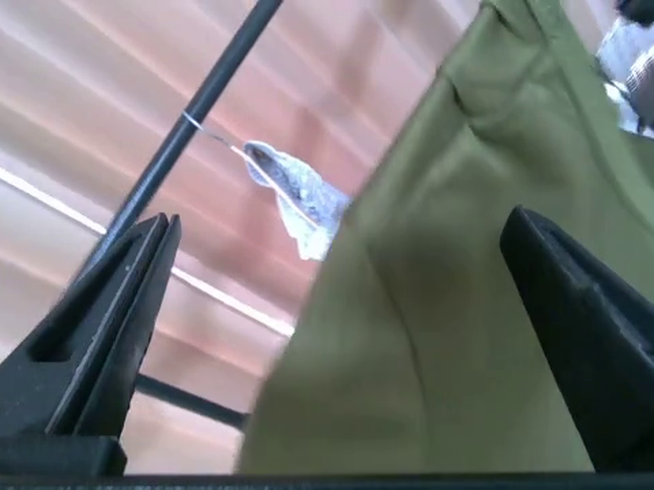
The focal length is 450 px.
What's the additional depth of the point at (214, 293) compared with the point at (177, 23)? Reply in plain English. How much farther the point at (214, 293) is than the point at (177, 23) from the camera: 13.8 centimeters.
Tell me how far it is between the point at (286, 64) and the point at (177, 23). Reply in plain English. Between the point at (286, 64) and the point at (177, 23), the distance is 17.8 centimeters.
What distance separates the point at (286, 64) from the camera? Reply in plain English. The camera is separated from the point at (286, 64) by 71.0 centimeters.
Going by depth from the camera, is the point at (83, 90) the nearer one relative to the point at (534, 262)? no
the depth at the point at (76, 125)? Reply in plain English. The point at (76, 125) appears at a camera distance of 57.7 centimeters.
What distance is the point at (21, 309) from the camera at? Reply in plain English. The estimated depth of the point at (21, 309) from the camera is 59.2 centimeters.
